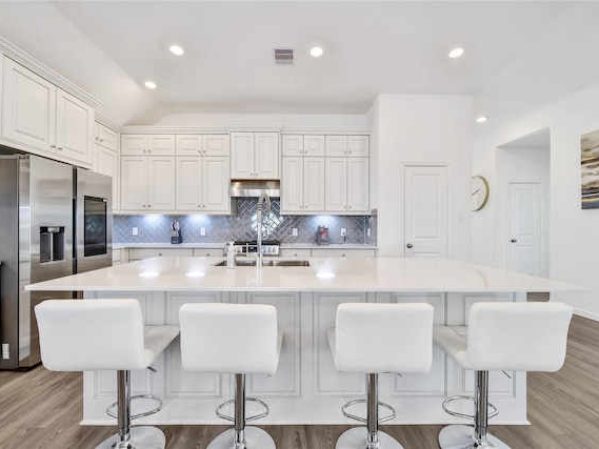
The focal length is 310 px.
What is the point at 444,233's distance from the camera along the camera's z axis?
4.02 metres

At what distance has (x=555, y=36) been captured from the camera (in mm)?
2892

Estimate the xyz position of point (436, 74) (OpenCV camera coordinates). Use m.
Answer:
(1.53, -1.69, 3.50)

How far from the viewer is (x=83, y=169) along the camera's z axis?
3.19 m

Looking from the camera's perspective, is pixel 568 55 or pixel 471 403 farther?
pixel 568 55

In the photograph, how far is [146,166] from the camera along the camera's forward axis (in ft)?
14.6

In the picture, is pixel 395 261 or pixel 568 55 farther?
pixel 568 55

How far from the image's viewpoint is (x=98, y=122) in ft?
13.0

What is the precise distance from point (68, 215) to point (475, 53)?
14.0 ft

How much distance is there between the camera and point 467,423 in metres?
1.89

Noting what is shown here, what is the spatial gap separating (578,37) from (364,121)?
2.42 meters

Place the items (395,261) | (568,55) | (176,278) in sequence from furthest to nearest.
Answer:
(568,55) > (395,261) > (176,278)

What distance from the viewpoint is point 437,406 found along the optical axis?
6.21ft

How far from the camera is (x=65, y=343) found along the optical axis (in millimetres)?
1339

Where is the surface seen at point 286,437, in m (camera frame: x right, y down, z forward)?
(-0.07, 1.19, 1.74)

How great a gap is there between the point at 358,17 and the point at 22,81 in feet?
9.38

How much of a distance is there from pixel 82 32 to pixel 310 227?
3.39 metres

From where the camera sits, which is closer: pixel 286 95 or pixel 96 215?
pixel 96 215

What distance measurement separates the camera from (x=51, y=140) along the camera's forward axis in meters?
2.87

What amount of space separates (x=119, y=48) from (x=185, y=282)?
9.03 ft

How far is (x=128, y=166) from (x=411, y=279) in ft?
13.9

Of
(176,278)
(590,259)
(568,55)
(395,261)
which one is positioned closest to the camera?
(176,278)

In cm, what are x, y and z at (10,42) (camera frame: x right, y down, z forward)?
(-232, -146, 248)
